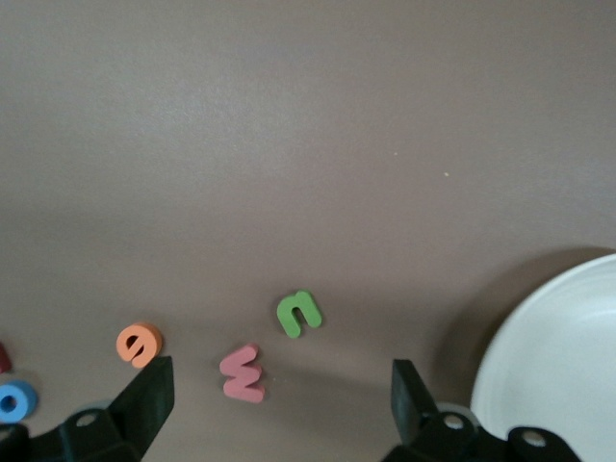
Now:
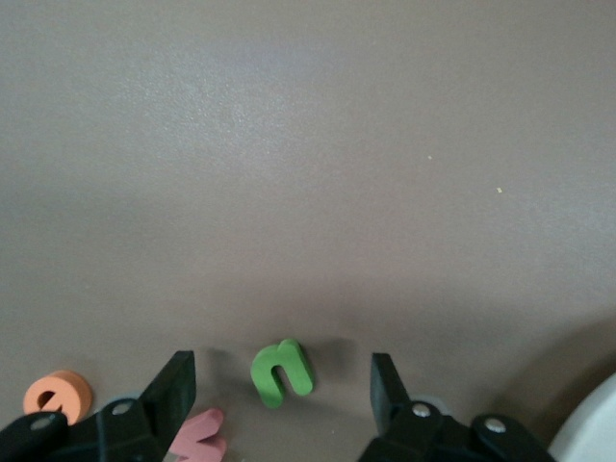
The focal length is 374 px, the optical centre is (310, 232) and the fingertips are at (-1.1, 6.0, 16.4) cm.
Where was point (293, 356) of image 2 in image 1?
[306, 301]
